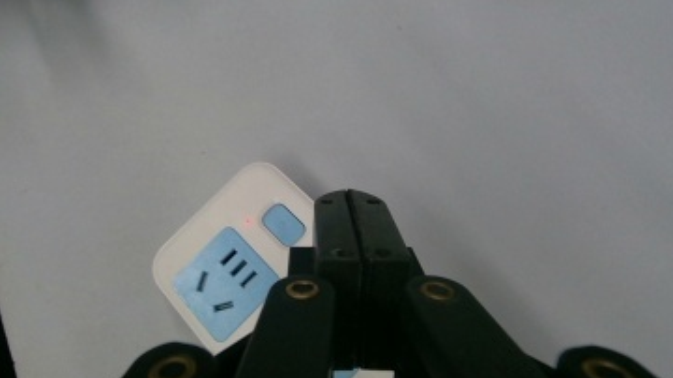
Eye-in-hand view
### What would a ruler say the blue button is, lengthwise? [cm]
about 1.8 centimeters

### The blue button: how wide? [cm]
about 1.2 centimeters

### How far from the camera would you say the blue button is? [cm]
about 16.7 centimeters

